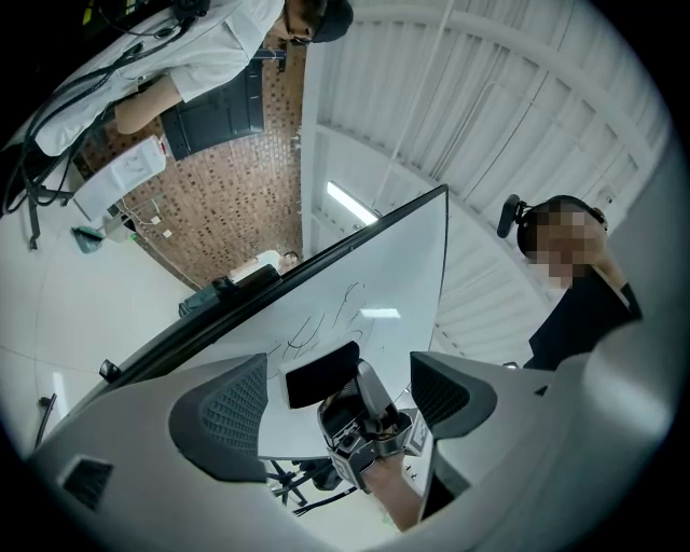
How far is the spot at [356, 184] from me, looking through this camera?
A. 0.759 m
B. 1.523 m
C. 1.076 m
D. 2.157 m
D
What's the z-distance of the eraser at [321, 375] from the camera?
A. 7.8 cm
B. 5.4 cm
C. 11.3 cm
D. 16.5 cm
D
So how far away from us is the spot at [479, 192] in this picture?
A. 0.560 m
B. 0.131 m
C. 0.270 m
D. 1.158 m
D
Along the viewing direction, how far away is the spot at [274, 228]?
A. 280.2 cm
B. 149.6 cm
A
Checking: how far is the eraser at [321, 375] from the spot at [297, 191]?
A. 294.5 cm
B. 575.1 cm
A
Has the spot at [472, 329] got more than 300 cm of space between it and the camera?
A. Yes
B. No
B
